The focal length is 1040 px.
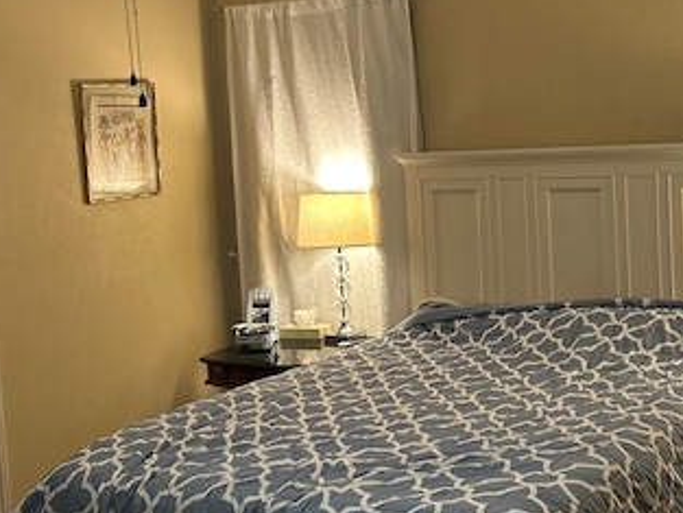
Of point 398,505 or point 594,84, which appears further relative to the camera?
point 594,84

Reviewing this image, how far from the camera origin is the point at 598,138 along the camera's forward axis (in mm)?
4023

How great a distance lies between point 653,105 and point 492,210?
772mm

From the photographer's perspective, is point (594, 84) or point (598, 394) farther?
point (594, 84)

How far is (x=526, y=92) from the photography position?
4.19 metres

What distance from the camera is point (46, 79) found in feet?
14.5

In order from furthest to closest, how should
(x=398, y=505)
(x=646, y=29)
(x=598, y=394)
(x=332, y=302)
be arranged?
(x=332, y=302) → (x=646, y=29) → (x=598, y=394) → (x=398, y=505)

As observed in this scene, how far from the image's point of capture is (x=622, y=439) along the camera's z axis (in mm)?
2599

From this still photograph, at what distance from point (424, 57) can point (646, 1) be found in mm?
1032

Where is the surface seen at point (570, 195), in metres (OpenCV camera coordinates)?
(0.89, -0.24, 3.98)

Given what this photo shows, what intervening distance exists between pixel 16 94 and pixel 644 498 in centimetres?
299

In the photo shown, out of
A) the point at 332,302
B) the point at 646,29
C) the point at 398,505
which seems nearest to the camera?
the point at 398,505

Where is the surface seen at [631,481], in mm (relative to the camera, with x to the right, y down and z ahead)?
(692, 535, 2458)

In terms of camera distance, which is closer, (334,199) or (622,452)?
(622,452)

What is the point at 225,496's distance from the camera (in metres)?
2.49

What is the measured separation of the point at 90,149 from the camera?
4.55 meters

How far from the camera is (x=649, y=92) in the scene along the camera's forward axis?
3.87 m

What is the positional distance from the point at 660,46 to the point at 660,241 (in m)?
0.74

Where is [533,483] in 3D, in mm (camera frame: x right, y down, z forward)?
(434, 510, 2346)

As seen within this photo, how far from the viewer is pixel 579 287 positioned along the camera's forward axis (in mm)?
4008

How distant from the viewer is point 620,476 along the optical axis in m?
2.43

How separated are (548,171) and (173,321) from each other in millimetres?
1966

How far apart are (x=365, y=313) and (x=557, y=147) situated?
1.18 m
